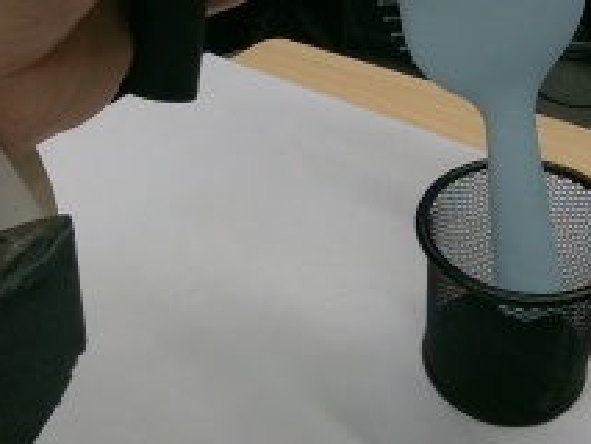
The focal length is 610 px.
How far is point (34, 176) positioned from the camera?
186 millimetres

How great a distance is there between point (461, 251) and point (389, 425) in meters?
0.09

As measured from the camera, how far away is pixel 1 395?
68 mm

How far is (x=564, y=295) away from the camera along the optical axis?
0.23 meters

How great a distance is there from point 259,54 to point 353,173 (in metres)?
0.26

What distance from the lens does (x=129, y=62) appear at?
0.624 ft

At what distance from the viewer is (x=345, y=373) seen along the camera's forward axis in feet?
1.07

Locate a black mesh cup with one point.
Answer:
(523, 348)

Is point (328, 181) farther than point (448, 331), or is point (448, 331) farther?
point (328, 181)

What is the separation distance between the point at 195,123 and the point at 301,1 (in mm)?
1167

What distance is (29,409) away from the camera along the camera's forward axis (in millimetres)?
75

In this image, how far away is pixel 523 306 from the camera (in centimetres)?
22.7

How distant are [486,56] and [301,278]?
0.675ft

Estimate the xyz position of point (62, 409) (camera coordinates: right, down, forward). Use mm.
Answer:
(-124, 100, 329)

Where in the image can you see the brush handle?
[523,201]

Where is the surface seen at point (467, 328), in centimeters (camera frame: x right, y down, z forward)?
(7.4, 4.6, 25.8)

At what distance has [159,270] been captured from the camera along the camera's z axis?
15.81 inches

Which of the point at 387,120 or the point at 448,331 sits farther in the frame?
the point at 387,120

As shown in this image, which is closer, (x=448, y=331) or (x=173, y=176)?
(x=448, y=331)
